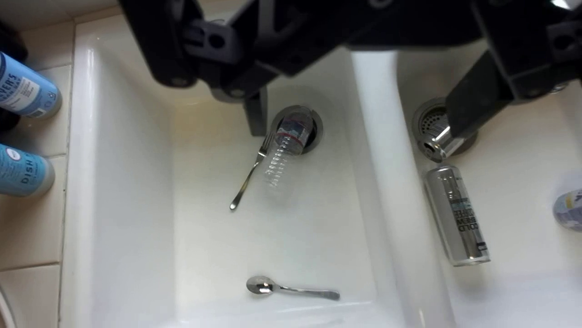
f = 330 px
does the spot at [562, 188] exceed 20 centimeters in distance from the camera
yes
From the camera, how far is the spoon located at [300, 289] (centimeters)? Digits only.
33.6
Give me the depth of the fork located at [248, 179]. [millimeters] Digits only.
368
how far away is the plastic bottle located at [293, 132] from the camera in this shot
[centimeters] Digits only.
35.4
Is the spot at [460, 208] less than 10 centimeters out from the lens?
no
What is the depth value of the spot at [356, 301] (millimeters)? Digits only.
323
